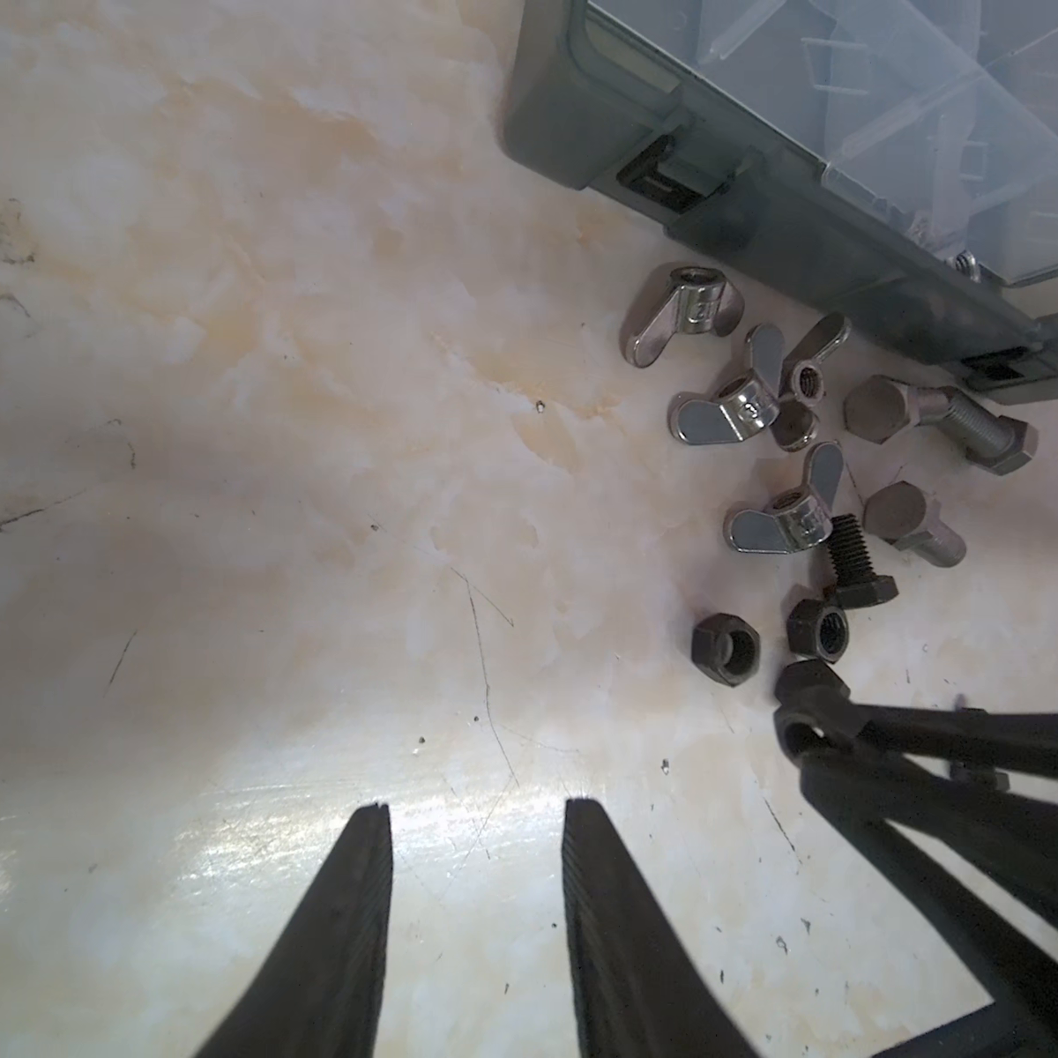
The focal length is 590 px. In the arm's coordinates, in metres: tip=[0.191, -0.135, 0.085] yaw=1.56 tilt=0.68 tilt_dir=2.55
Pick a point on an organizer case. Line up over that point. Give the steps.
Organizer case: pixel (808, 211)
Going straight down, the gripper lands at: (360, 731)
Gap right in the image: about 0.128 m
Gap up in the image: about 0.142 m
Image right, in the arm's axes = (cos(yaw), sin(yaw)) = (cos(1.56), sin(1.56)) = (0.011, 1.000)
Image up, in the arm's axes = (-sin(yaw), cos(yaw)) = (-1.000, 0.011)
Move = gap right * image right + gap up * image up = 0.128 * (0.011, 1.000) + 0.142 * (-1.000, 0.011) = (-0.141, 0.130) m
Goal = tip + move = (0.191, -0.135) + (-0.141, 0.130) = (0.050, -0.005) m
Length of the move = sqrt((-0.141)^2 + 0.130^2) = 0.192 m
Already lined up (within 0.02 m)? 0.192 >= 0.02, so no
